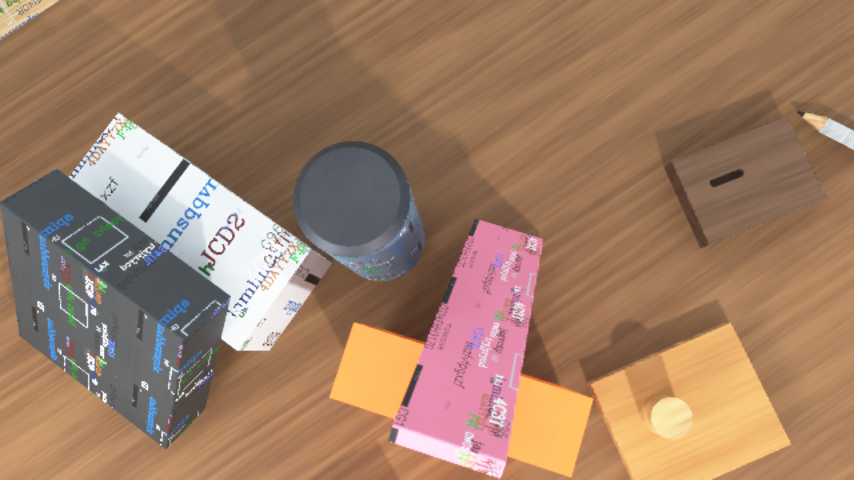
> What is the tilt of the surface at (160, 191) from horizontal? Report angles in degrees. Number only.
0
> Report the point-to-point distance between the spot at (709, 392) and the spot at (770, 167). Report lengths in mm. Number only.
138
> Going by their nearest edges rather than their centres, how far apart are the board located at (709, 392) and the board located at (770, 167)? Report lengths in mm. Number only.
46
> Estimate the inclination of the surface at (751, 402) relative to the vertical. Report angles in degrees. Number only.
90
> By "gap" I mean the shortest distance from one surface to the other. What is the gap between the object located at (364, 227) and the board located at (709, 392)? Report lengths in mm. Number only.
124
